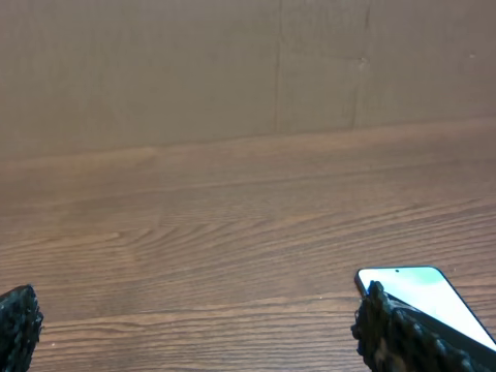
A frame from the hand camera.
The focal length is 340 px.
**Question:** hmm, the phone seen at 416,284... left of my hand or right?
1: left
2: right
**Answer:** 2

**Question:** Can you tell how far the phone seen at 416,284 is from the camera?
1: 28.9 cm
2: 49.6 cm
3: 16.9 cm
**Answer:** 1

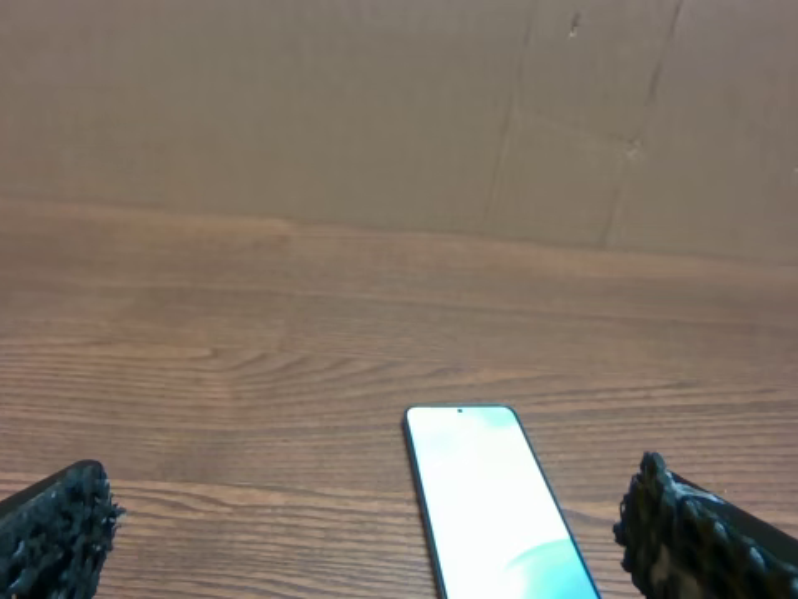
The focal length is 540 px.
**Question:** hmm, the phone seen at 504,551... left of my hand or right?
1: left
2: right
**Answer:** 2

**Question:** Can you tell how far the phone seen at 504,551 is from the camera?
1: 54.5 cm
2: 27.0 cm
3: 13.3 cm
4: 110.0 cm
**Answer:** 2

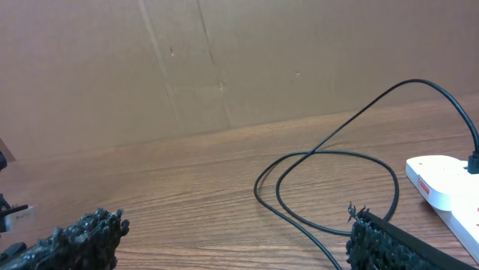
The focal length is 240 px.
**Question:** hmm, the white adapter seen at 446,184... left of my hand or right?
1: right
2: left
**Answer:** 1

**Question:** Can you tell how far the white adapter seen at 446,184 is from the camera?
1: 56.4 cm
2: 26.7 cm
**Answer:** 2

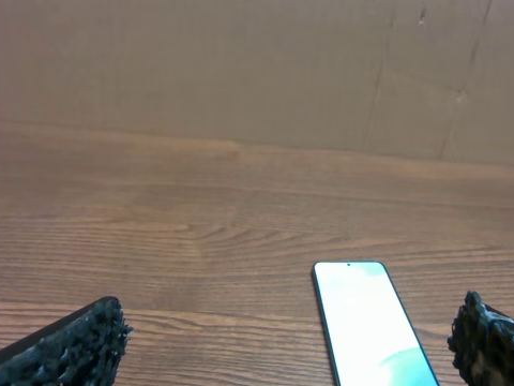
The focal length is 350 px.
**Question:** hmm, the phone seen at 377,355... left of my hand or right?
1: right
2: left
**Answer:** 1

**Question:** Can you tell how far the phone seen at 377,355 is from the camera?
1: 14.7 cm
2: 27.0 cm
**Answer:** 2

